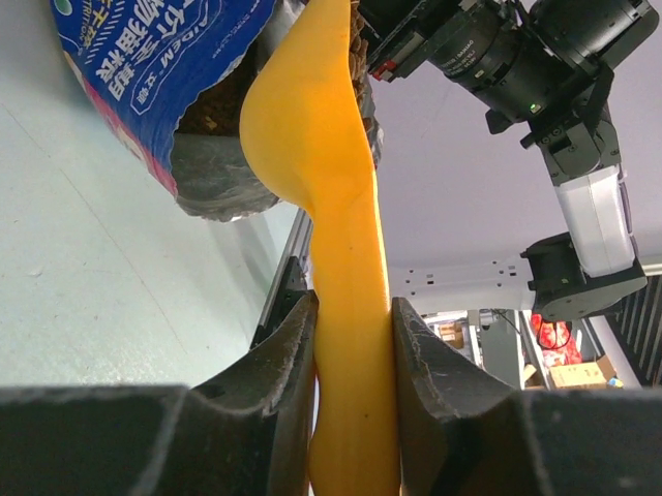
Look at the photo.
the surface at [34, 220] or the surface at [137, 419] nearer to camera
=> surface at [137, 419]
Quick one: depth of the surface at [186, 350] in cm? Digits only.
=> 41.2
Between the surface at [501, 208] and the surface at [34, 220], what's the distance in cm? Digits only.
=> 77.2
